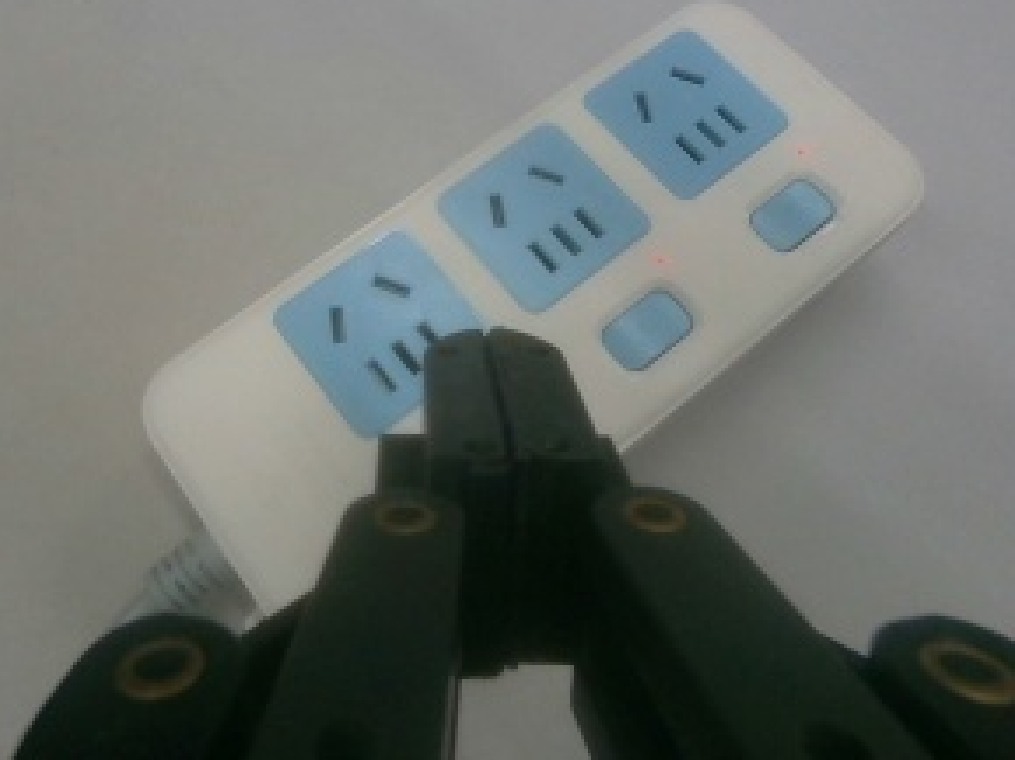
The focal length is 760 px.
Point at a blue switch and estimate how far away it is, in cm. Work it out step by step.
Location: (645, 327)
Endpoints: (613, 356), (682, 302)
Apparent size = √((682 - 613)² + (356 - 302)²) = 88 px
Physical size ≈ 1.8 cm
Depth = focal length · physical size / apparent size = 760 · 1.8 / 88 = 15.5 cm
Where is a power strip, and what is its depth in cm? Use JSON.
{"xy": [729, 197], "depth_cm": 16.2}
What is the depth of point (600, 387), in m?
0.149
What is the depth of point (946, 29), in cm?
21.0
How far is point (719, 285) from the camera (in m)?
0.155
